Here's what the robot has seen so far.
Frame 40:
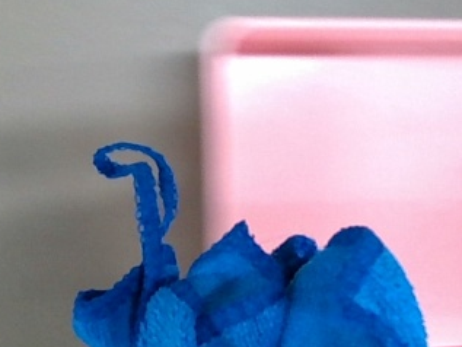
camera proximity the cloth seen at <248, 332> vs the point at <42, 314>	The cloth seen at <248, 332>.
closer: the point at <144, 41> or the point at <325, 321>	The point at <325, 321>.
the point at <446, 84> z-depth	36.8cm.
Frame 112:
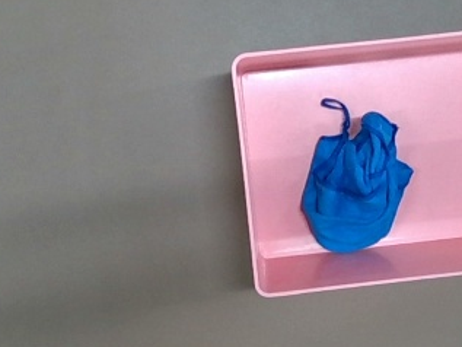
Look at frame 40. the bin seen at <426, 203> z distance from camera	38.3cm.
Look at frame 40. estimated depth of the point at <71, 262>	36.6cm.
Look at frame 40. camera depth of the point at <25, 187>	35.5cm.
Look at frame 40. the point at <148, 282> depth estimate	13.3cm.
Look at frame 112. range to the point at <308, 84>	63.4cm.
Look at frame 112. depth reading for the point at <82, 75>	63.1cm.
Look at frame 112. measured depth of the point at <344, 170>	63.5cm.
